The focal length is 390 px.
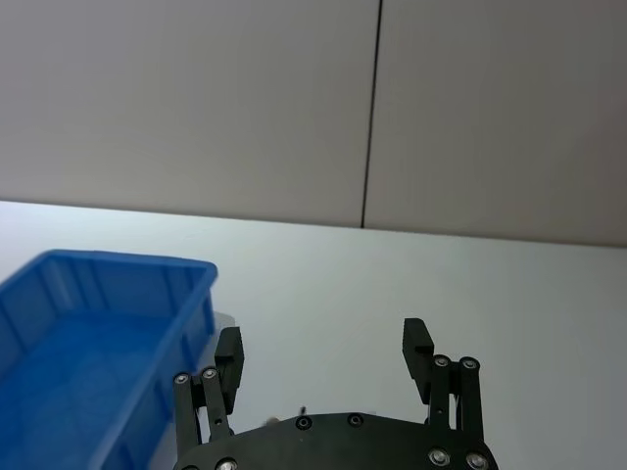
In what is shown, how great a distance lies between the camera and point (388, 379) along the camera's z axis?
1.128 ft

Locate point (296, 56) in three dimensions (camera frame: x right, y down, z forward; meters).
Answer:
(-0.018, -0.217, 0.464)

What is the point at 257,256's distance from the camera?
503 millimetres

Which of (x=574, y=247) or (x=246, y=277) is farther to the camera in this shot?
(x=574, y=247)

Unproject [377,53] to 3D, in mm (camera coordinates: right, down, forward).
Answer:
(78, -215, 453)

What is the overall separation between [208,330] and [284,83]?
311 mm

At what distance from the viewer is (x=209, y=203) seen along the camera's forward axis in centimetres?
58.9

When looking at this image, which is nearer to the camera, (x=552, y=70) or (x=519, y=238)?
(x=552, y=70)

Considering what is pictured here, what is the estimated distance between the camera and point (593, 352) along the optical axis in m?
0.373

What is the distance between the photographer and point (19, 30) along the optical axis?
0.491m

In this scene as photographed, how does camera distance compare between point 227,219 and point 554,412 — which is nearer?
point 554,412

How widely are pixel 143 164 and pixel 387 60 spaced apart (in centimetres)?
37.1

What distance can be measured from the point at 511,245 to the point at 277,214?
13.16 inches

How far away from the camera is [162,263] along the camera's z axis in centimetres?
36.0

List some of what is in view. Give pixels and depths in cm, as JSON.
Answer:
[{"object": "box", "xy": [89, 332], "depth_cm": 37.7}]

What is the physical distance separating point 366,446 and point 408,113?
1.456 feet

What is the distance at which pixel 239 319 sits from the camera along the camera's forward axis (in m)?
0.404

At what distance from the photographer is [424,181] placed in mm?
524
